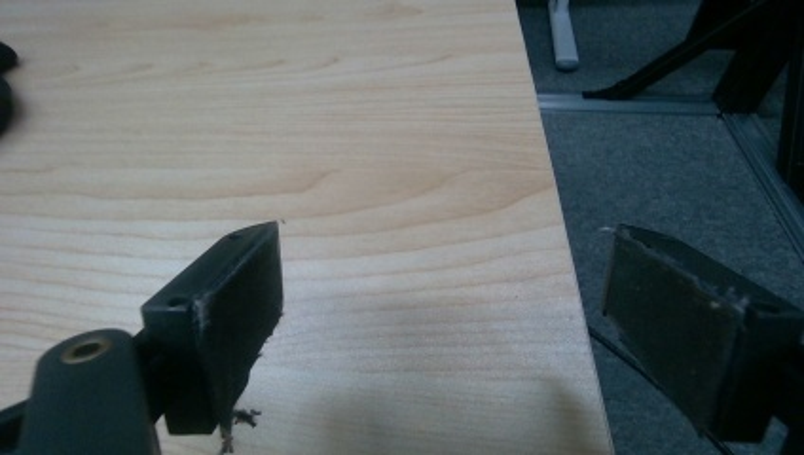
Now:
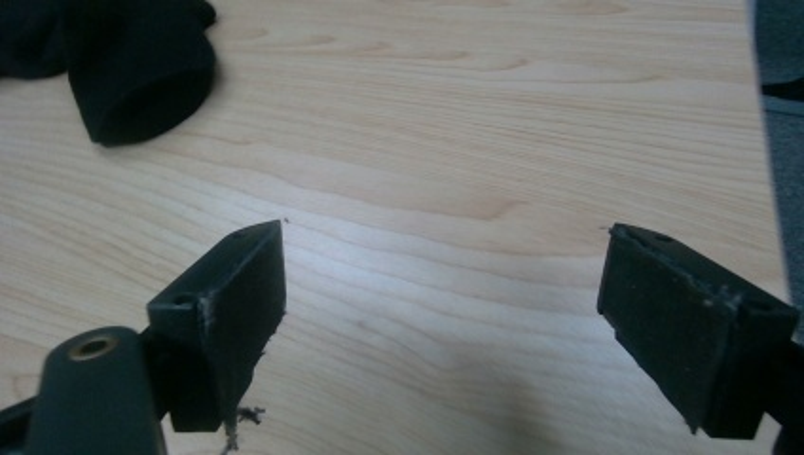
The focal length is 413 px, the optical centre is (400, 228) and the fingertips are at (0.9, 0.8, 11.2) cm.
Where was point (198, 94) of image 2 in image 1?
out of view
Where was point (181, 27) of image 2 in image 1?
out of view
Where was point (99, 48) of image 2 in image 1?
out of view
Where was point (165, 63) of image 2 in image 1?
out of view
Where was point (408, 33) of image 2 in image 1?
[228, 51]
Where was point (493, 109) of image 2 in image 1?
[308, 100]
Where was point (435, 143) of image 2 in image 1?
[252, 137]
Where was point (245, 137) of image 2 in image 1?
[48, 164]
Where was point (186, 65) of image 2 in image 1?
out of view
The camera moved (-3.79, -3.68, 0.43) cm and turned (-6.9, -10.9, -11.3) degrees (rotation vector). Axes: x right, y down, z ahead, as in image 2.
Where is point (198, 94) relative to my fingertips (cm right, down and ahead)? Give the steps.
Same point in image 1: out of view, so can't triangulate
Depth by eye ≈ 22.8 cm
Right of the camera = (x − centre x) × depth ÷ focal length = (198 − 400) × 22.8 ÷ 413 = -11.2 cm
Down from the camera = (y − centre y) × depth ÷ focal length = (94 − 228) × 22.8 ÷ 413 = -7.4 cm
Offset = (right, down, depth) − fingertips = (-11.2, -7.4, 22.8) − (0.9, 0.8, 11.2) = (-12.1, -8.2, 11.6) cm
Between the fingers? no
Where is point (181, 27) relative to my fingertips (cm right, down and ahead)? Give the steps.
Same point in image 1: out of view, so can't triangulate
Depth by eye ≈ 23.8 cm
Right of the camera ≈ -12.8 cm
Down from the camera ≈ -11.7 cm
Offset = (right, down, depth) − fingertips = (-12.8, -11.7, 23.8) − (0.9, 0.8, 11.2) = (-13.7, -12.5, 12.6) cm
Between the fingers? no
